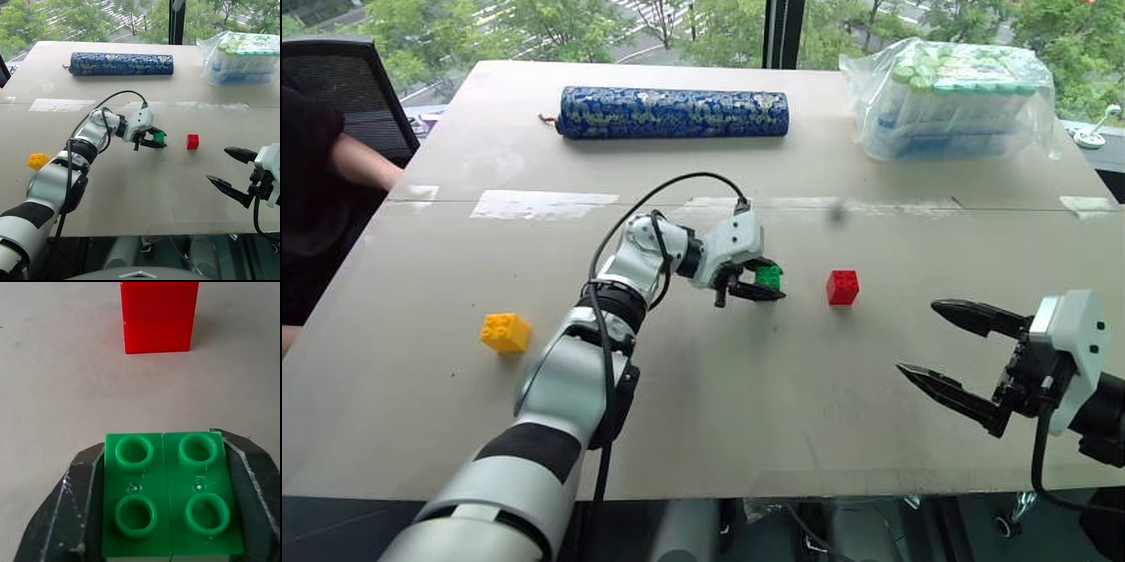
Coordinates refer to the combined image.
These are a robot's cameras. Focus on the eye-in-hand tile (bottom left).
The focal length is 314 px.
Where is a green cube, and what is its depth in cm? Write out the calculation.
Pixel: (164, 494)
Edge pixels: (103, 508), (234, 504)
Size in the image = sqrt((234 - 103)**2 + (508 - 504)**2) = 131 px
Physical size ~ 3.2 cm
Distance = focal length * physical size / size in the image = 314 * 3.2 / 131 = 7.7 cm
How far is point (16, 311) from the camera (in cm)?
16.1
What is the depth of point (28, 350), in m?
0.15
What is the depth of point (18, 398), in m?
0.13
